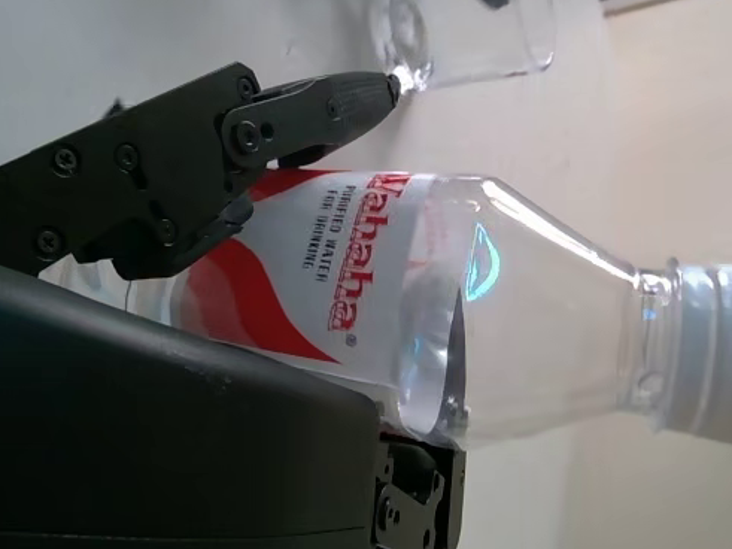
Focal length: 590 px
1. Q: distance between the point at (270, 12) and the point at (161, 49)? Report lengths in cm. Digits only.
6.7
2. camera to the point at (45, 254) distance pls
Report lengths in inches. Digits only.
2.9
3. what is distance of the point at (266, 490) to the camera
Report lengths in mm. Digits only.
71
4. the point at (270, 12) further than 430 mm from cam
No
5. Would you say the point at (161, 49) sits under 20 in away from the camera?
Yes
